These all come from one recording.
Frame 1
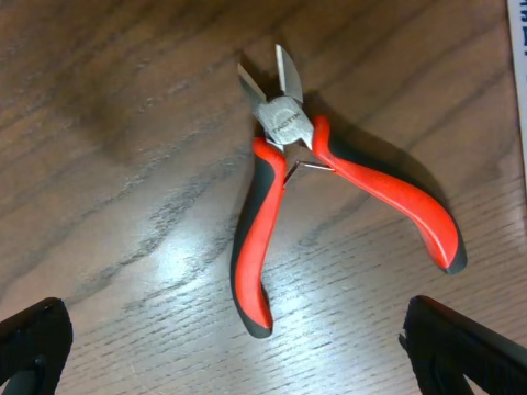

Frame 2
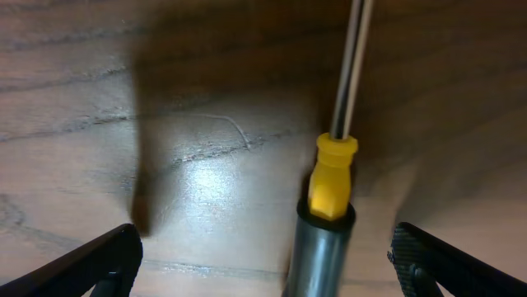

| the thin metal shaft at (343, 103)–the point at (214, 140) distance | 0.04 meters |
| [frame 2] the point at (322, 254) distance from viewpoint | 0.08 meters |
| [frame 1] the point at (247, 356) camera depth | 0.17 meters |
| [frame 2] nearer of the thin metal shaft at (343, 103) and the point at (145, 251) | the thin metal shaft at (343, 103) |
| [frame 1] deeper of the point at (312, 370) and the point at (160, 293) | the point at (312, 370) |
